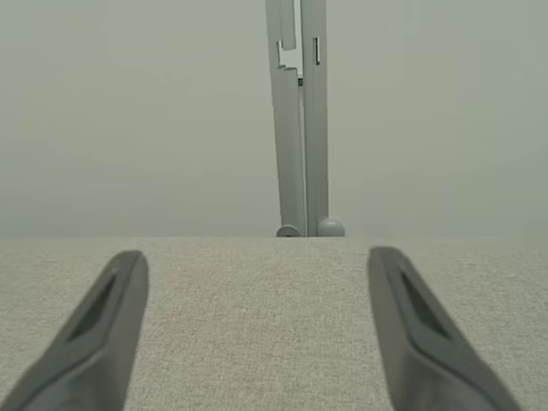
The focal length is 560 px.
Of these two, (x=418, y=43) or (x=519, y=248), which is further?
(x=418, y=43)

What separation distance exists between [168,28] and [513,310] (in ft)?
1.84

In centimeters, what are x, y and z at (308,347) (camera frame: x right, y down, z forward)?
(2.2, 8.8, 34.5)

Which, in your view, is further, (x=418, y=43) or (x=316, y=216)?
(x=316, y=216)

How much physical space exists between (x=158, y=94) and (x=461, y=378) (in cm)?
74.3

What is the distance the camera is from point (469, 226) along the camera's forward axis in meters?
0.80

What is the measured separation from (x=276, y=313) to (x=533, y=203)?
0.53 meters

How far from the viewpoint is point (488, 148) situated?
2.483ft

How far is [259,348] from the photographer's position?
344mm

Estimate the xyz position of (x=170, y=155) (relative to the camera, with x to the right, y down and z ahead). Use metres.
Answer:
(-0.151, -0.072, 0.808)

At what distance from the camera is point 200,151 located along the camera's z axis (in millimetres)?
801

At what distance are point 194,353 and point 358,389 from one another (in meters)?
0.10

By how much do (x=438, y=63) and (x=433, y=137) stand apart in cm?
9.7

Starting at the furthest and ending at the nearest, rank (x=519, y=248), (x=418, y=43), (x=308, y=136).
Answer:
(x=308, y=136), (x=418, y=43), (x=519, y=248)

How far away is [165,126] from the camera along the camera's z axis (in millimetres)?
792

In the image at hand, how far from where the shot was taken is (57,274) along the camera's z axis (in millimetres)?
458

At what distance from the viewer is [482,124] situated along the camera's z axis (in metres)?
0.75

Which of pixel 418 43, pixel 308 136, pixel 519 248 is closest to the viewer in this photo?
pixel 519 248

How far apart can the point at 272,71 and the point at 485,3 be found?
0.884ft

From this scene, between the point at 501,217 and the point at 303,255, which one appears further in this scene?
the point at 501,217

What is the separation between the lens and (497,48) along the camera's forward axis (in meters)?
0.71

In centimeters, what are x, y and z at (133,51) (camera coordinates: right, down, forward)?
(-19.2, -21.0, 75.5)

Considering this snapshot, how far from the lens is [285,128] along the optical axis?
779 mm
